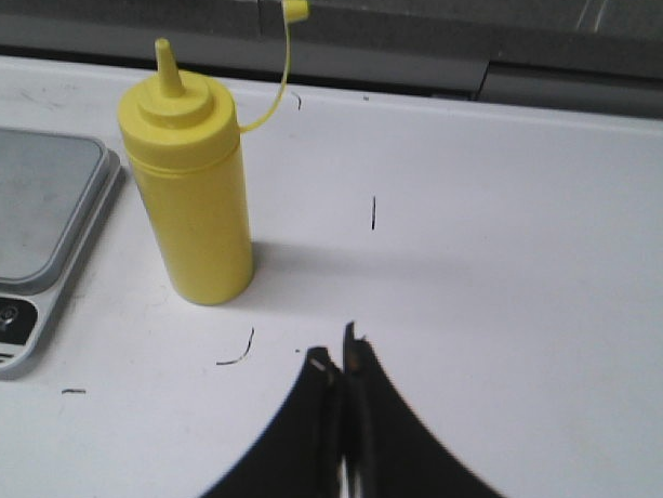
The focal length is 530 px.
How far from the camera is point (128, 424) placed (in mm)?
340

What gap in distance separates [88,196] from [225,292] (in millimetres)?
130

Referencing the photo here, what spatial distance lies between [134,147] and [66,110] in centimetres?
28.8

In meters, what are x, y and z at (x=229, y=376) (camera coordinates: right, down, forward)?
(-0.069, 0.086, 0.364)

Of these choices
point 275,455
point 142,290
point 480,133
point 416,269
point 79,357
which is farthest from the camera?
point 480,133

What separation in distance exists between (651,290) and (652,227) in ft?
0.23

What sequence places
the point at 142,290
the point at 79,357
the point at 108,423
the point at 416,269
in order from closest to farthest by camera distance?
1. the point at 108,423
2. the point at 79,357
3. the point at 142,290
4. the point at 416,269

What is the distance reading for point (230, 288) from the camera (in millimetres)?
386

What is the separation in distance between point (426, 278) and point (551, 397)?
0.12 metres

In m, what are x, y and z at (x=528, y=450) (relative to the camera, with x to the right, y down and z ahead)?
(0.126, 0.129, 0.346)

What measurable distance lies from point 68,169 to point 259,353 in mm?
207

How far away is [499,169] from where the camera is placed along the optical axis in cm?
49.8

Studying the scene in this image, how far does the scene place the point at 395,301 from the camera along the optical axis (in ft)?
1.33

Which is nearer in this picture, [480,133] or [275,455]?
[275,455]

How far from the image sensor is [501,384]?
14.64 inches

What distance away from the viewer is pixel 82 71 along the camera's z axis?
1.777 feet

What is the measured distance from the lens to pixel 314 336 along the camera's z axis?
38.6 cm

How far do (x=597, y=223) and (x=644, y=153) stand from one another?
0.389 ft

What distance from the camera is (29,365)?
357mm

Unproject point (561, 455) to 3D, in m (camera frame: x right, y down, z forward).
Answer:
(0.147, 0.131, 0.346)

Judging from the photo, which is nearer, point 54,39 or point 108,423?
point 108,423

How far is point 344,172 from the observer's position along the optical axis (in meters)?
0.48

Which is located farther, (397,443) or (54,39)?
(54,39)
